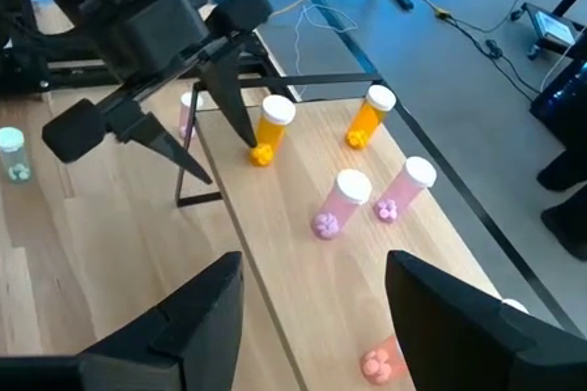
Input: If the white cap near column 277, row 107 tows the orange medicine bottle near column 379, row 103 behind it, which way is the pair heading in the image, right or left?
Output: left
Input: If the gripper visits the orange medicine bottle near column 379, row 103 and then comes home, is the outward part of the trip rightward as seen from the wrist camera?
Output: yes
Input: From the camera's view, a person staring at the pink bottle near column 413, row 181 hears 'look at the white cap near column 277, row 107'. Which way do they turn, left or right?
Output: left
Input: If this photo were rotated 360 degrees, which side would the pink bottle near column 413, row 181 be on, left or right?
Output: right
